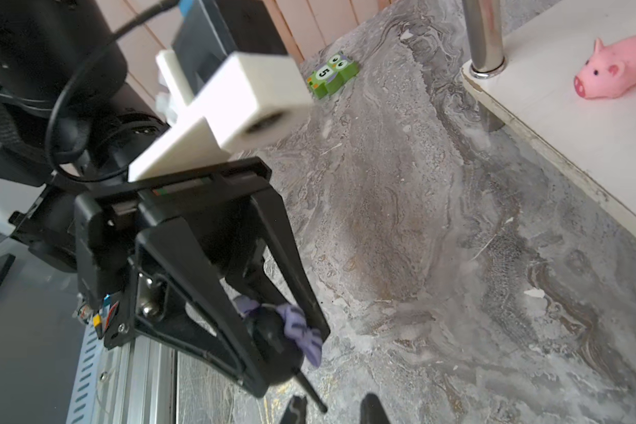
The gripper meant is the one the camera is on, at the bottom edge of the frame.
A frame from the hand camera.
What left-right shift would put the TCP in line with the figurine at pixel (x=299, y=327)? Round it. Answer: That's 2 centimetres to the left.
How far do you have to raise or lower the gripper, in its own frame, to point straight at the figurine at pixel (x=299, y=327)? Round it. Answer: Move 2 centimetres down.
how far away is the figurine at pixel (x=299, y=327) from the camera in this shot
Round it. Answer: 15 centimetres, roughly.
